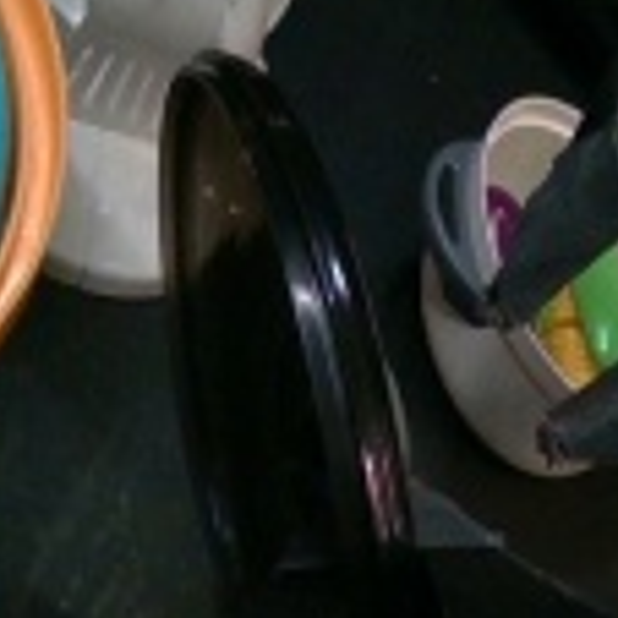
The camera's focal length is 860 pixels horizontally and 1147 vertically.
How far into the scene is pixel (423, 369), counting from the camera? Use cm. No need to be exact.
about 34cm
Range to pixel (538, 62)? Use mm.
about 452mm
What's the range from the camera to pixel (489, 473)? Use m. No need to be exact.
about 0.33m
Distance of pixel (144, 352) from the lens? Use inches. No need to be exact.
about 11in
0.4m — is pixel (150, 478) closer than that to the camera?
yes
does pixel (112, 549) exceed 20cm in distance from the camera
yes
